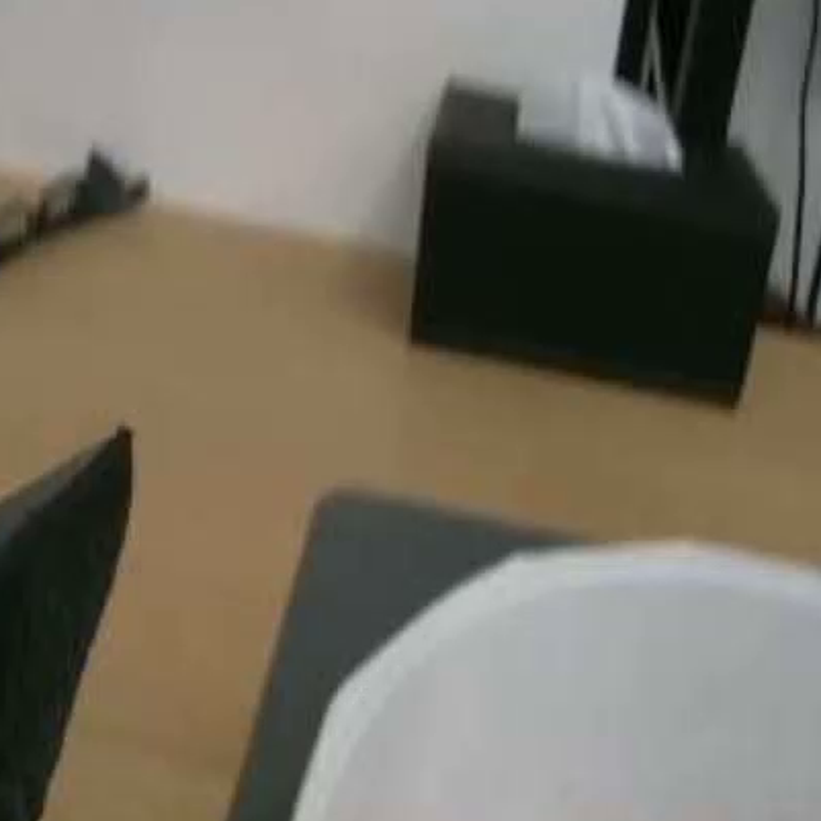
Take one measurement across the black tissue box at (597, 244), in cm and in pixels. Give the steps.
Actual size ≈ 19.4 cm
Edges: (422, 210), (766, 277)
Apparent size = √((766 - 422)² + (277 - 210)²) = 350 px
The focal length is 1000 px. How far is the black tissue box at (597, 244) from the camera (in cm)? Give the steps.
Distance from the camera = focal length × actual size / apparent size = 1000 × 19.4 / 350 = 55.4 cm
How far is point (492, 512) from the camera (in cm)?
47.7
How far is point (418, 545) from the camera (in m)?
0.445
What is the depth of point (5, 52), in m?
0.674
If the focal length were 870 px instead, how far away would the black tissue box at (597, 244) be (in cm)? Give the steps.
Distance from the camera = focal length × actual size / apparent size = 870 × 19.4 / 350 = 48.2 cm
